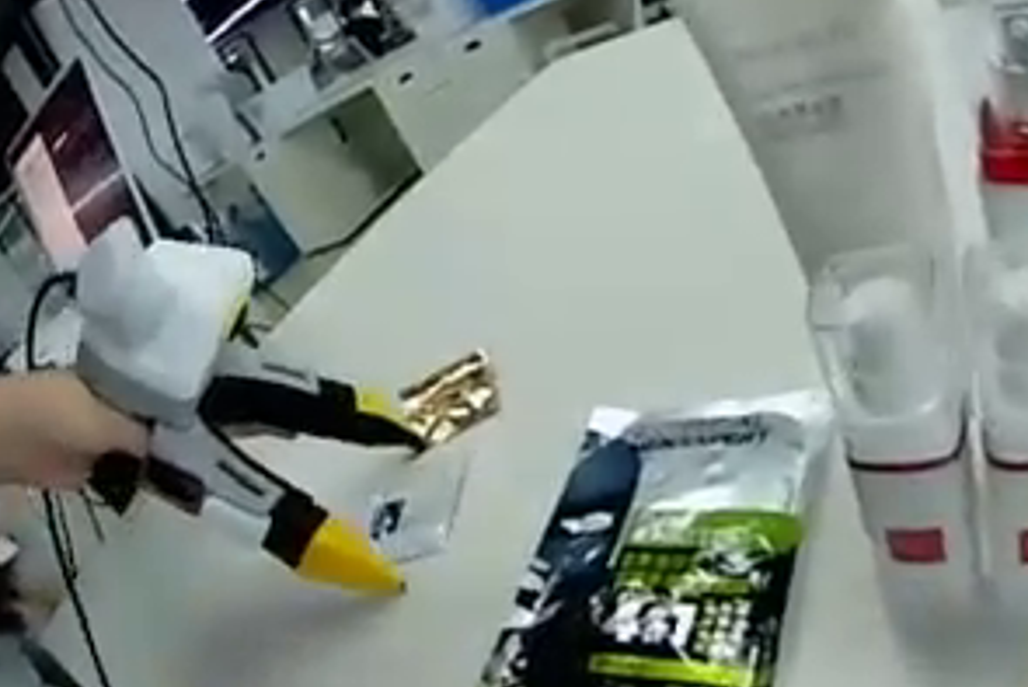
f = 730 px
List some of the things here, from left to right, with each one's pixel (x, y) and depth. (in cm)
computer monitor: [71, 183], 62.8 cm
clear plastic packet: [412, 517], 36.8 cm
gold foil wrapper: [465, 392], 44.0 cm

